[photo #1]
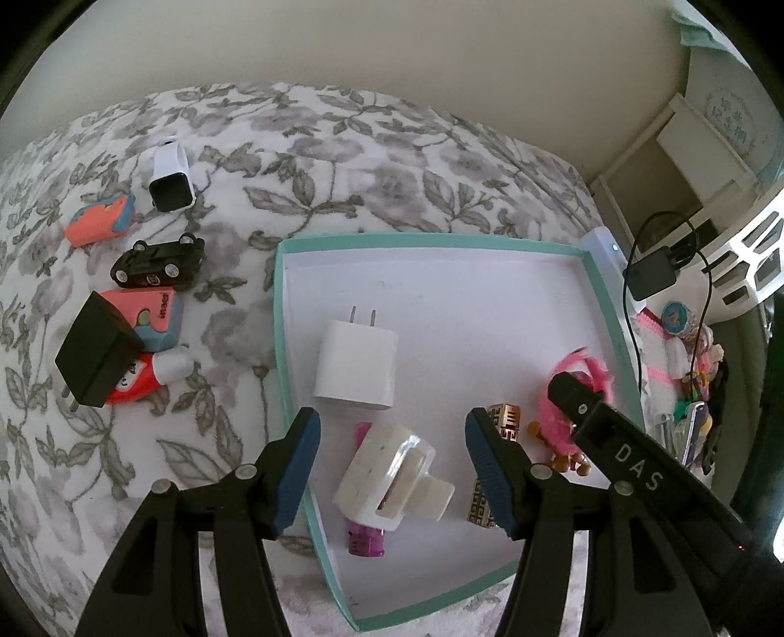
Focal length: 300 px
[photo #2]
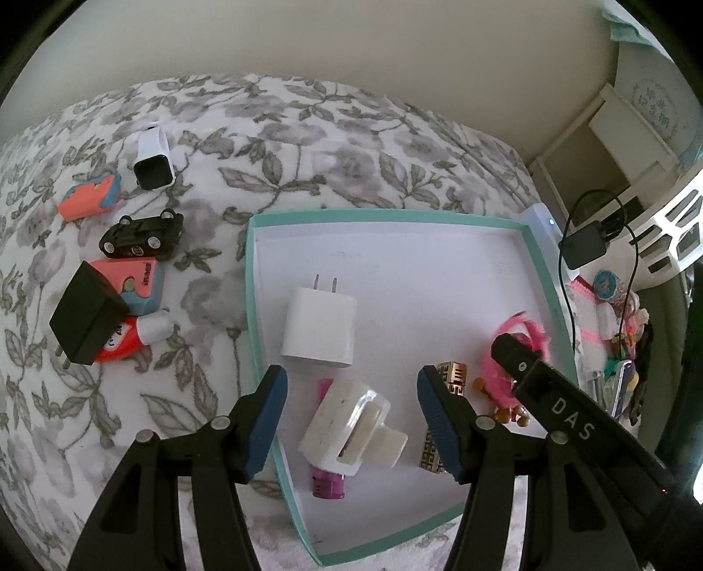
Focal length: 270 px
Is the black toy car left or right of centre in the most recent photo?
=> left
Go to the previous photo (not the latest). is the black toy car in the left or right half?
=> left
